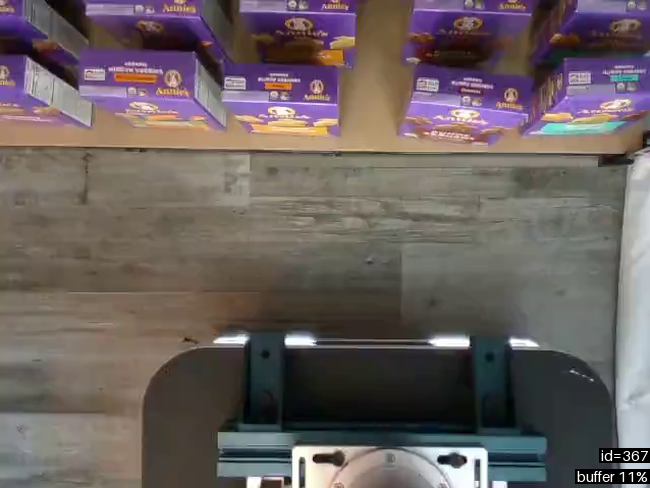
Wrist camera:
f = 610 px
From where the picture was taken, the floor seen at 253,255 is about 983 mm away.
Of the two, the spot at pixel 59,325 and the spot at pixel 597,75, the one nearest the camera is the spot at pixel 597,75.
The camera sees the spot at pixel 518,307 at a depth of 963 mm.
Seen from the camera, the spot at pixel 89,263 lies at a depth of 993 mm.
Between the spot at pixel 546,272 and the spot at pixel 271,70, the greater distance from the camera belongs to the spot at pixel 546,272.
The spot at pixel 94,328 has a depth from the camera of 992 mm.
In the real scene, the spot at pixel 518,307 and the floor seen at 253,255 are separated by 427 mm, point to point.
